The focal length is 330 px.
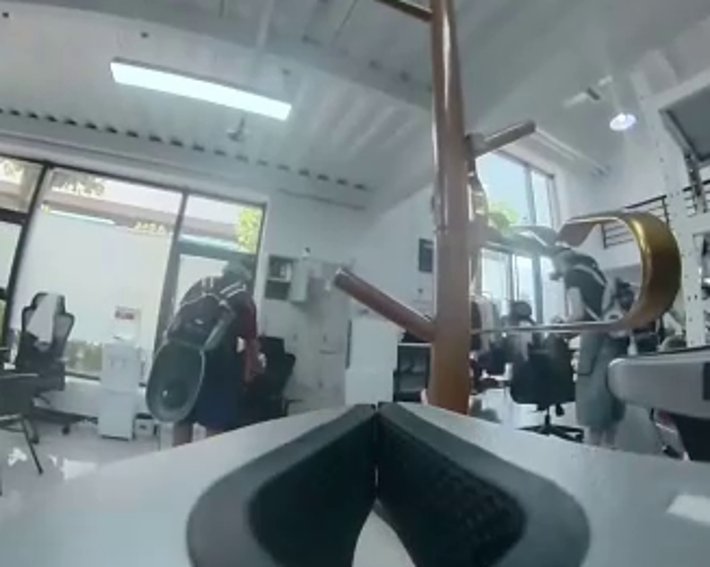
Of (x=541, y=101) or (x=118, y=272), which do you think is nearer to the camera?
(x=541, y=101)

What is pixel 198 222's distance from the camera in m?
3.418

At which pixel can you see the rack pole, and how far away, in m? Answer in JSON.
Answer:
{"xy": [446, 224], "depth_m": 0.278}

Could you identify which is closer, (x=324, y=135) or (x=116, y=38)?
(x=116, y=38)

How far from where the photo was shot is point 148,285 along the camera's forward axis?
313.4cm

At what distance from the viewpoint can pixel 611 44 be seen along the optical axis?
1.345 metres

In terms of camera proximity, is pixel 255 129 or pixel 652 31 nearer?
pixel 652 31

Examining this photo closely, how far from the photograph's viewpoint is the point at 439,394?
26.0 centimetres

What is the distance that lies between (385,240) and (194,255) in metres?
2.237

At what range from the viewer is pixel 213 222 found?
3.485 m

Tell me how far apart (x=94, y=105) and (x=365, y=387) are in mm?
3852

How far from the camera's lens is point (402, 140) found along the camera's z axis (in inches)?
112.81

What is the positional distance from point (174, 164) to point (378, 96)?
233.4cm

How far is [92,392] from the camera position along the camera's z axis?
2.710 metres

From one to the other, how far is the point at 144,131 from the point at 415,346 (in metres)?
3.778

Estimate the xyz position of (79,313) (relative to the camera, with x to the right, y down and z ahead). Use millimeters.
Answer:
(-2778, 383, 2834)

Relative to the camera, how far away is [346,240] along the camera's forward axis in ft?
12.715

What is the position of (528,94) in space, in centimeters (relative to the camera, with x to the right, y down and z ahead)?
(123.7, -132.7, 190.6)
